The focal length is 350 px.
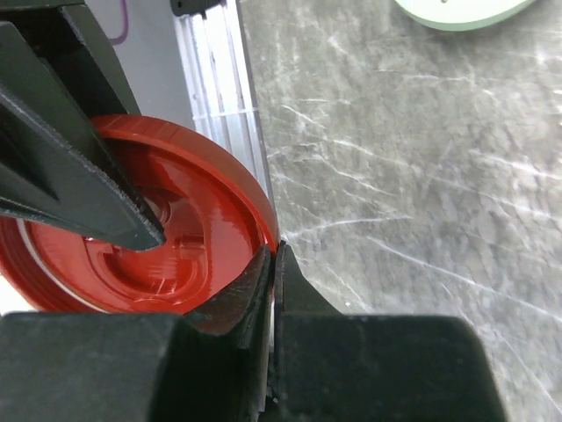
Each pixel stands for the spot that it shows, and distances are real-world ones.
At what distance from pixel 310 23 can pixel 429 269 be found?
0.246m

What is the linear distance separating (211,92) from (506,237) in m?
0.323

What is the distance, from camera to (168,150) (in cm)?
11.6

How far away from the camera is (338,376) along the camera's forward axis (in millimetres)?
30

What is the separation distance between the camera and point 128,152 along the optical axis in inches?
5.00

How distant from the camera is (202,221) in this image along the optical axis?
0.466 ft

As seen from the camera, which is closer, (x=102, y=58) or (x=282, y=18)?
(x=102, y=58)

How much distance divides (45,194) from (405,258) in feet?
0.947

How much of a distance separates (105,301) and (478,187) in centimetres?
26.9

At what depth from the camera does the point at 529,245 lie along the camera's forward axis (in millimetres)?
264

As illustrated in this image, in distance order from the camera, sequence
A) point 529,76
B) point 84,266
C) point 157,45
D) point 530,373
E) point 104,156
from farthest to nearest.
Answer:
1. point 157,45
2. point 530,373
3. point 529,76
4. point 84,266
5. point 104,156

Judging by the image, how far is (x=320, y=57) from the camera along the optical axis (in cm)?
31.0

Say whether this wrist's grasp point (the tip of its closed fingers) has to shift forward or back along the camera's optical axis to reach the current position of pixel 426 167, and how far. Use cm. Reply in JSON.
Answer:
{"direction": "forward", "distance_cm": 13.9}

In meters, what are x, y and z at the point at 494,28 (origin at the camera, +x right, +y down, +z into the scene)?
(0.145, -0.126, 0.238)

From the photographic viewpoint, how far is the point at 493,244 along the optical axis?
0.278 metres

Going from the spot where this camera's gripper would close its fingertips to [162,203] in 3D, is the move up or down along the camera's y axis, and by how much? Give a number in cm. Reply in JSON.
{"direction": "up", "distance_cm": 2.1}

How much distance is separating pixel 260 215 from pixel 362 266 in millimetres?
244

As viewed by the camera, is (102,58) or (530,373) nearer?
(102,58)

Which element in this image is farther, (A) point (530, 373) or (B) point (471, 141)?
(A) point (530, 373)

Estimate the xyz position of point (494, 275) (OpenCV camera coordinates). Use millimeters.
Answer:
(172, 55, 284)

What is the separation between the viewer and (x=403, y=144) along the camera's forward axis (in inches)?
11.55

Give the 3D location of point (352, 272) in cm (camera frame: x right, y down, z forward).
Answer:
(6.7, 6.5, 35.7)

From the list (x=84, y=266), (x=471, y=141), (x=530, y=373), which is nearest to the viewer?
(x=84, y=266)

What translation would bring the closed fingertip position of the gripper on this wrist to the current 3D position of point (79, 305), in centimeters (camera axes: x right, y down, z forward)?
(-9.4, 2.7, 1.3)

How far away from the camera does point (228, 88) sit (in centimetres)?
37.4

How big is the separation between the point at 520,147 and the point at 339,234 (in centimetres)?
17.2

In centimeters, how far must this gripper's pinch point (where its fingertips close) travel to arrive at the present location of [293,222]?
23.0
